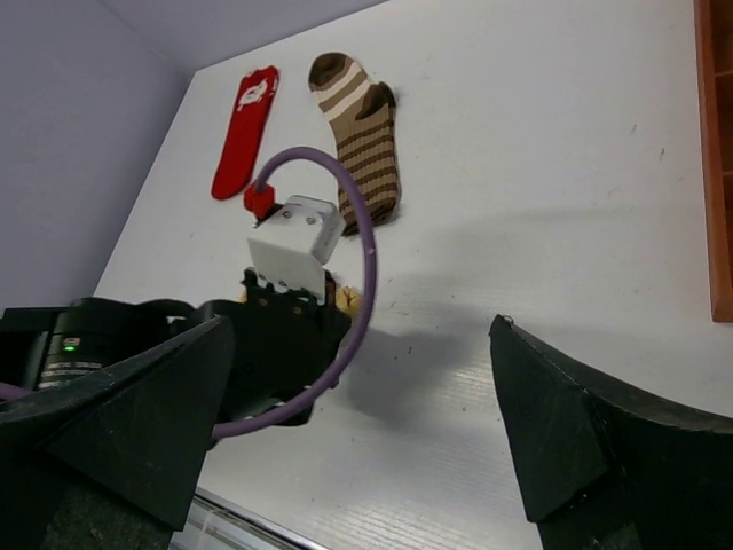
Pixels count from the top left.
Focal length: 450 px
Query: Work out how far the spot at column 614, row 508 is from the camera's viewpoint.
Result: Close to 7.2 centimetres.
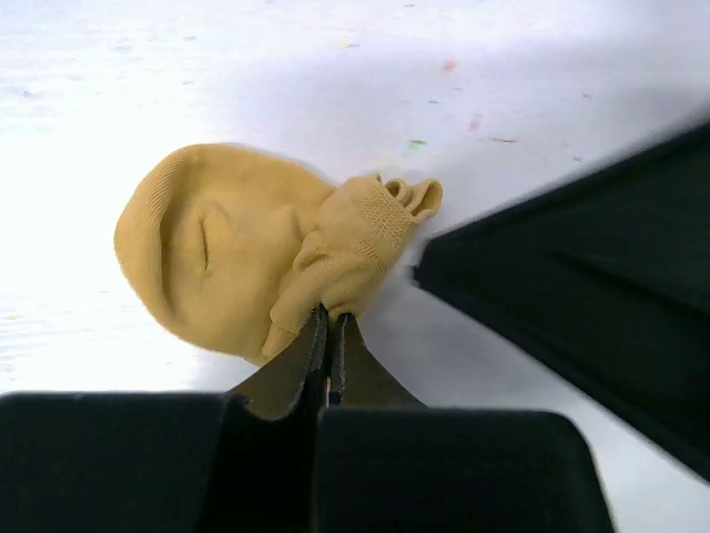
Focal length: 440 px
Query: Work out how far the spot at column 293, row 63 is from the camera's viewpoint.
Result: Close to 17.4 centimetres.
